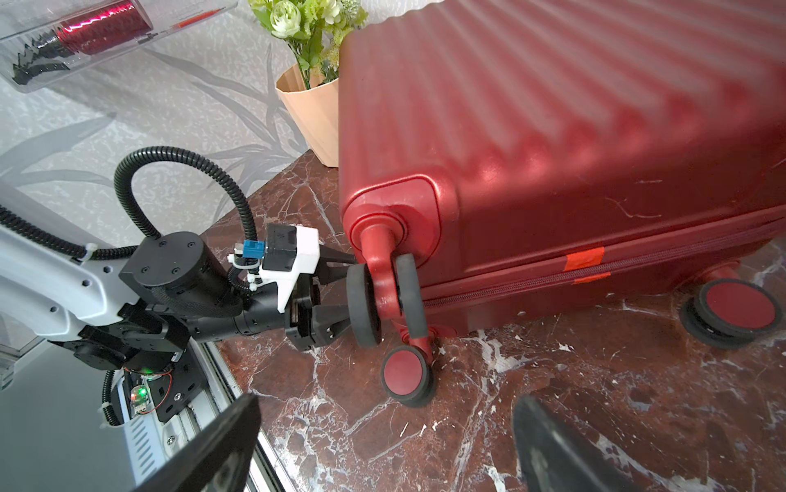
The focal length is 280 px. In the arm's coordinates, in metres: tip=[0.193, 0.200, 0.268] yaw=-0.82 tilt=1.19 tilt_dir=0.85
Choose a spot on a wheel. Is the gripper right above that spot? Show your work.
Wheel: pixel (364, 318)
Where the gripper would land: (447, 473)
Gap right in the image ≈ -0.025 m
Gap up in the image ≈ 0.058 m
Image right, in the arm's axes = (cos(yaw), sin(yaw)) = (cos(-0.82), sin(-0.82)) = (0.682, -0.731)
Image up, in the arm's axes = (-sin(yaw), cos(yaw)) = (0.731, 0.682)
Move = gap right * image right + gap up * image up = -0.025 * (0.682, -0.731) + 0.058 * (0.731, 0.682) = (0.025, 0.058) m
Goal = tip + move = (0.193, 0.200) + (0.025, 0.058) = (0.218, 0.258) m
Length of the move = sqrt(0.025^2 + 0.058^2) = 0.063 m
Lined up (within 0.02 m)? 0.063 >= 0.02, so no
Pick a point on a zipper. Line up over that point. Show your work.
Zipper: pixel (541, 282)
Where the gripper would land: (447, 473)
Gap right in the image ≈ 0.112 m
Gap up in the image ≈ 0.121 m
Image right, in the arm's axes = (cos(yaw), sin(yaw)) = (cos(-0.82), sin(-0.82)) = (0.682, -0.731)
Image up, in the arm's axes = (-sin(yaw), cos(yaw)) = (0.731, 0.682)
Move = gap right * image right + gap up * image up = 0.112 * (0.682, -0.731) + 0.121 * (0.731, 0.682) = (0.165, 0.001) m
Goal = tip + move = (0.193, 0.200) + (0.165, 0.001) = (0.358, 0.201) m
Length of the move = sqrt(0.165^2 + 0.001^2) = 0.165 m
Already lined up (within 0.02 m)? 0.165 >= 0.02, so no
